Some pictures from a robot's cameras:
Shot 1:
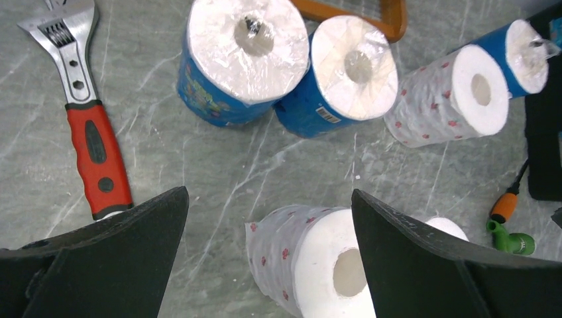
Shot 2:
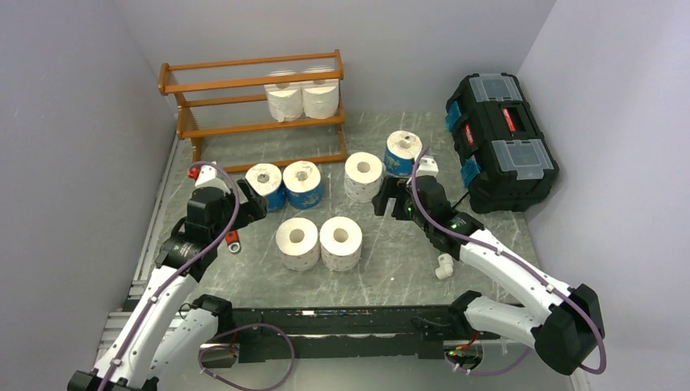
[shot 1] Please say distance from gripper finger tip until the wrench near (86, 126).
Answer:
8.2 inches
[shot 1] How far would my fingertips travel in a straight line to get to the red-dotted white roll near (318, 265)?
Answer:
4.3 inches
